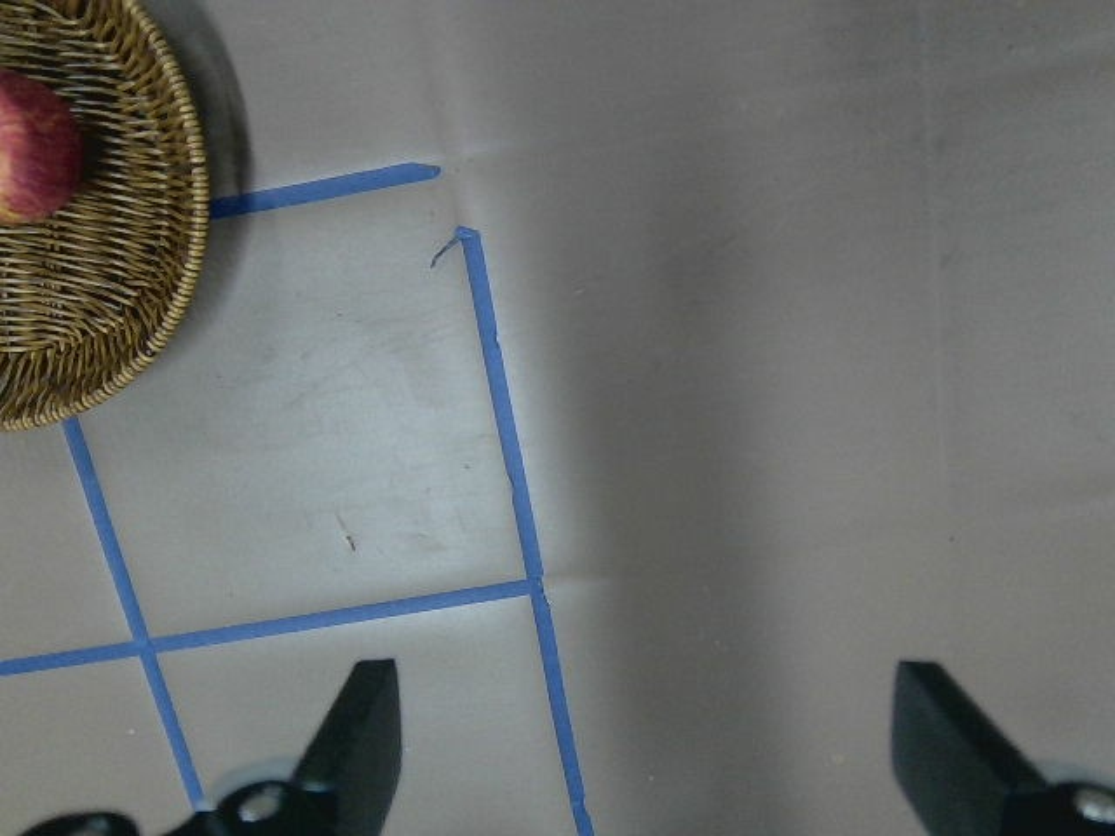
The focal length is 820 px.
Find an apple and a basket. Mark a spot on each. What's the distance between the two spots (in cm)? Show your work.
Apple: at (33, 148), depth ≈ 35.6 cm
Basket: at (124, 229), depth ≈ 41.4 cm
Gap across the image ≈ 2.4 cm
Depth gap = 41.4 - 35.6 = 5.8 cm
Straight-line distance = √(gap across the image² + depth gap²) = √(2.4² + 5.8²) = 6.3 cm
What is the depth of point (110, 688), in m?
0.497
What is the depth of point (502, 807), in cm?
52.4
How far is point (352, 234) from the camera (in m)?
0.423
